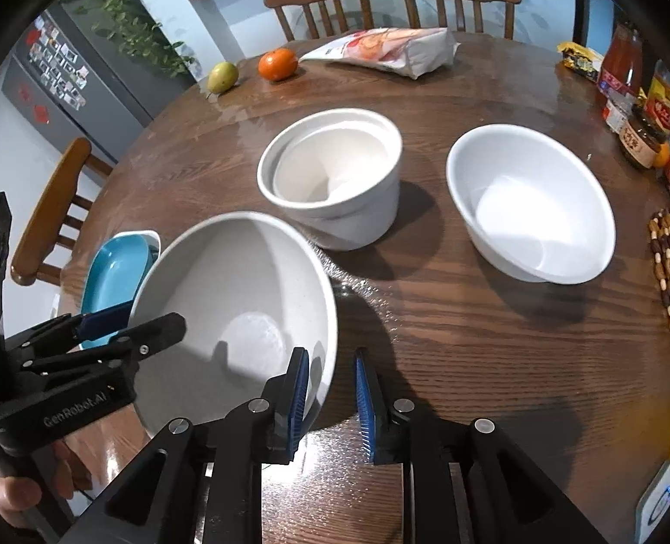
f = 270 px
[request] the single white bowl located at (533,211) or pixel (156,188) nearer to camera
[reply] I'd say the single white bowl located at (533,211).
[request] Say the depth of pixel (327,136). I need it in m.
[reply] Roughly 0.164 m.
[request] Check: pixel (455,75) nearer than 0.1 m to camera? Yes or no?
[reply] No
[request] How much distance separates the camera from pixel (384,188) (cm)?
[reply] It's roughly 12.9 cm from the lens.
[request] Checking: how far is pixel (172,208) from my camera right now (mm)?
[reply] I'd estimate 263 mm.
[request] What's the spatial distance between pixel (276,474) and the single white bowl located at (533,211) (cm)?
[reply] Best guess: 25.4 cm.
